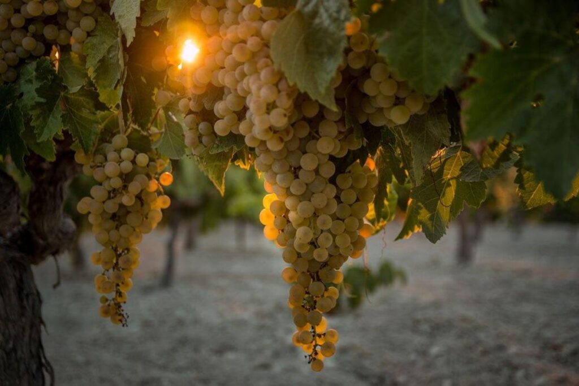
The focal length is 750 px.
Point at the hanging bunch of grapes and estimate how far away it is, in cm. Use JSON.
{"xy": [122, 214], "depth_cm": 69.9}
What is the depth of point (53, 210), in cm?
84.3
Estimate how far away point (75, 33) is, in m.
0.64
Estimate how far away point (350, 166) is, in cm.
60.2
